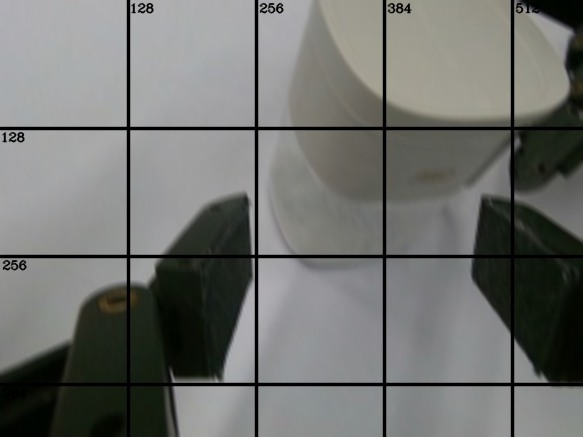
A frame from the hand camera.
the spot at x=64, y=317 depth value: 171 millimetres.
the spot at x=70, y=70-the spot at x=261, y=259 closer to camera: The spot at x=261, y=259.
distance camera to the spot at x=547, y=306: 70 millimetres.
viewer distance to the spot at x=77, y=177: 203 millimetres.
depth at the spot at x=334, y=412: 171 millimetres.
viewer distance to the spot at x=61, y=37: 244 millimetres.
